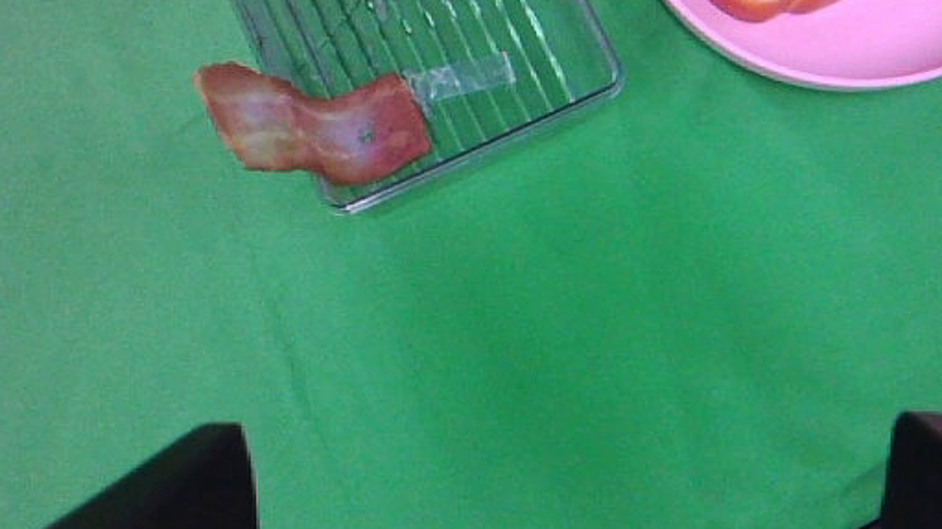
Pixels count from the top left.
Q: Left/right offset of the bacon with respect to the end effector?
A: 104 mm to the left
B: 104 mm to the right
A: A
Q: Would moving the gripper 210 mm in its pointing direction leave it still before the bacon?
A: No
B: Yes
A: B
